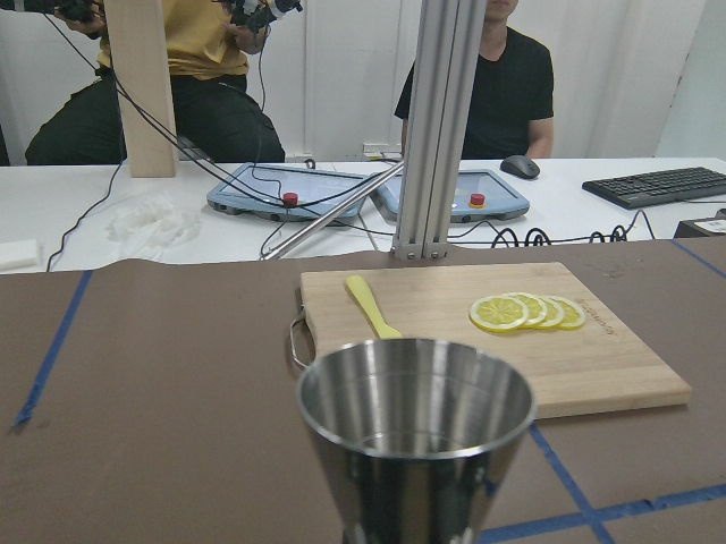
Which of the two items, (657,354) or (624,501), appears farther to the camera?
(657,354)

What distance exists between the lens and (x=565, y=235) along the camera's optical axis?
1027mm

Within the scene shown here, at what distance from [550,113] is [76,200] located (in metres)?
1.400

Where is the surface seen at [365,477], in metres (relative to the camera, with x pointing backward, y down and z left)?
(-0.098, 0.038, 0.000)

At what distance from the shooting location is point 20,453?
0.383 metres

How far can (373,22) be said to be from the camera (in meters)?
2.317

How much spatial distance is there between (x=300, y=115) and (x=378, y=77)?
0.401 meters

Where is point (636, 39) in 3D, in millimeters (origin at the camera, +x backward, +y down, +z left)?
(-2255, -1014, -1173)

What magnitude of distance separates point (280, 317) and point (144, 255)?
40.4 cm

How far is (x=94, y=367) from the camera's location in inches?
18.42

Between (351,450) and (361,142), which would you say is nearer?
(351,450)

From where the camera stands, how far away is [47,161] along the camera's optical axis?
1.225m

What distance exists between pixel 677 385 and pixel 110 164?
1195 mm

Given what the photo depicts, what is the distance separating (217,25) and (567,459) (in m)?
1.424

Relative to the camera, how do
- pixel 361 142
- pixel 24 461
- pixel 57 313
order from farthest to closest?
pixel 361 142 → pixel 57 313 → pixel 24 461

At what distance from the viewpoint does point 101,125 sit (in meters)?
1.284

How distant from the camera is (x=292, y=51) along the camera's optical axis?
229.6cm

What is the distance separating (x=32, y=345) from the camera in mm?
488

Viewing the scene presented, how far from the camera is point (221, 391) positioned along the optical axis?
0.452 m

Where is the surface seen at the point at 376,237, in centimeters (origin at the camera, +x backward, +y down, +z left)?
(-96.7, -6.9, -2.3)

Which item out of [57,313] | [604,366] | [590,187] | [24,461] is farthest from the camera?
[590,187]

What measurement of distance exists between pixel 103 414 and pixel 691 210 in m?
1.243

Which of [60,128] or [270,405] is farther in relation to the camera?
[60,128]
